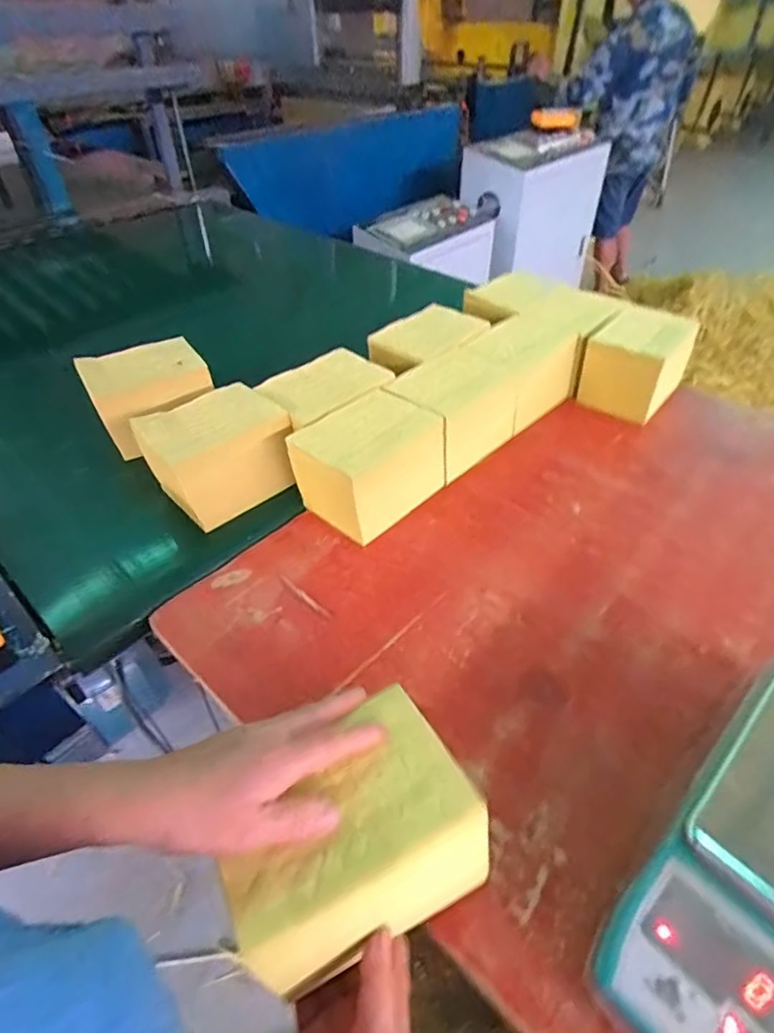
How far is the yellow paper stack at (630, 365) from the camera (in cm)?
91.5
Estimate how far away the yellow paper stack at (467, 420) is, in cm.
81.3
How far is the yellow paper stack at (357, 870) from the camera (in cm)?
38.8
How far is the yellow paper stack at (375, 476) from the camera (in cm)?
72.9
